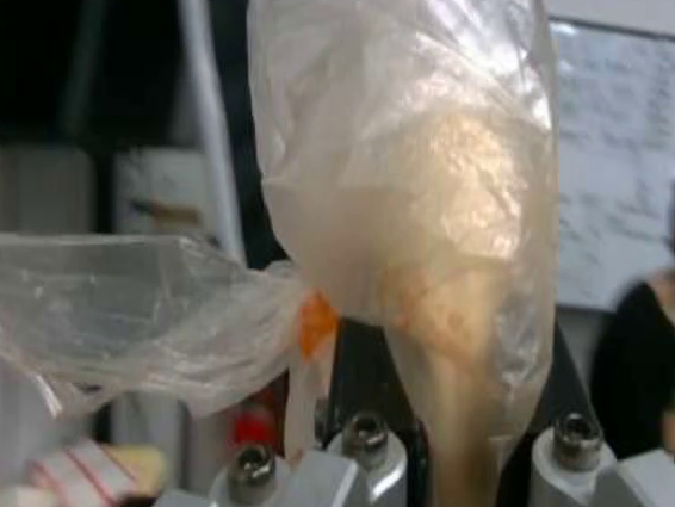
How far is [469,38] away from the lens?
116 mm

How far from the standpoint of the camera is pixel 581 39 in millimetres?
2181

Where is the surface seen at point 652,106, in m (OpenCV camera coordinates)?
(1.205, -0.421, 2.114)

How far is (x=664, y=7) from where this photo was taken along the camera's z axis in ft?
6.942

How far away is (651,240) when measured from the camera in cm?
212.7

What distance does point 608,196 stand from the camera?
2.163m

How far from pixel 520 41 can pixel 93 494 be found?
76.6cm

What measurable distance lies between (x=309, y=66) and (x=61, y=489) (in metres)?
0.721

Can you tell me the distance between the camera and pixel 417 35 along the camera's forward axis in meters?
0.116

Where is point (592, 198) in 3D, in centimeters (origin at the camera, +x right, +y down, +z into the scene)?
(99.5, -16.1, 217.8)

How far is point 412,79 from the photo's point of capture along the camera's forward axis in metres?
0.114

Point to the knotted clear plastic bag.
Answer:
(413, 171)

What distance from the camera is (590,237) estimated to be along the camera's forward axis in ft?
7.163

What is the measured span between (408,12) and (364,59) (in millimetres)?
11
